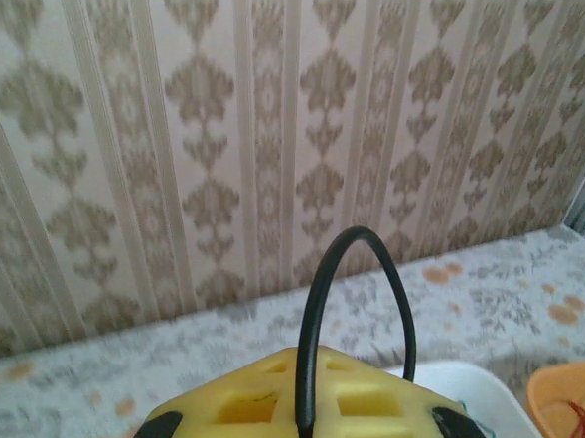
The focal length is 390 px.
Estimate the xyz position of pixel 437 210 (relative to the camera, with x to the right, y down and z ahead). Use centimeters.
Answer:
(23.2, -1.4, 61.4)

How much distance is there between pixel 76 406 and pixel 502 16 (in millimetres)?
665

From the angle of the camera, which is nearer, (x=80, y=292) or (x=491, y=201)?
(x=80, y=292)

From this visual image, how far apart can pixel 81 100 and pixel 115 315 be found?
0.28 meters

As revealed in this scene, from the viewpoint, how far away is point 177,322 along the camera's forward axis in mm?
514

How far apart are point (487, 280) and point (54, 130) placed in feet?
2.00

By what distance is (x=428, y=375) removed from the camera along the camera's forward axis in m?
0.40

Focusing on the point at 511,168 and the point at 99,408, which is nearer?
the point at 99,408

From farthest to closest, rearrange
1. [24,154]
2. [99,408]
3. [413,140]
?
[413,140] → [99,408] → [24,154]

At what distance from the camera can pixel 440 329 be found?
1.698ft

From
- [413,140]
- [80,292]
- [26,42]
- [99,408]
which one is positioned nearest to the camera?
[26,42]

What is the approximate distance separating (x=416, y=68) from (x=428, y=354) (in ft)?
1.17

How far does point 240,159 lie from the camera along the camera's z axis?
1.468 ft

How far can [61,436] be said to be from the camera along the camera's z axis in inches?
15.26

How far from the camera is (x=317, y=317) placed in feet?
0.24

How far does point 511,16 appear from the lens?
470 mm

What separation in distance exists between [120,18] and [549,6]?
50.4 centimetres

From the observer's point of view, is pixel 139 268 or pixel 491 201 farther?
pixel 491 201

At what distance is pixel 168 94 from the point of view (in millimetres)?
383

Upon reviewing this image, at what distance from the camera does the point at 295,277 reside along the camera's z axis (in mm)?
580

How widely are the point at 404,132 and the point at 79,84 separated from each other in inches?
14.79

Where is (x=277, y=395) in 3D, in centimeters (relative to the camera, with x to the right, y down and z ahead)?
(-0.3, 3.2, 6.9)

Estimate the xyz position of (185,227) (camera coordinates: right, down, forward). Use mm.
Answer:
(-129, 11, 469)
